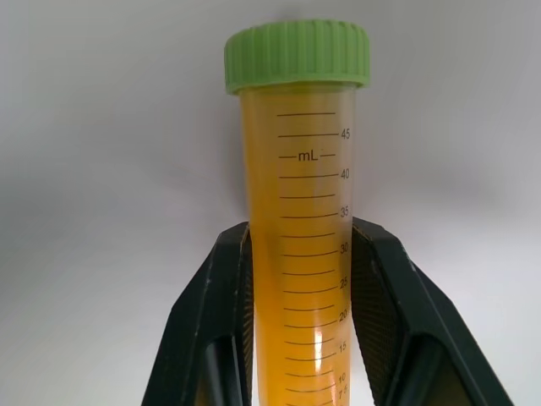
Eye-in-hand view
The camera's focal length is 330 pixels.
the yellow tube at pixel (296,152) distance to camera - 0.073 m.
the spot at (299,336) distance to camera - 0.084 m.
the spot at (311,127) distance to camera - 0.072 m.
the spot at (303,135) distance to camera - 0.072 m.
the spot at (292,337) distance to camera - 0.085 m.
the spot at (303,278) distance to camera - 0.080 m.
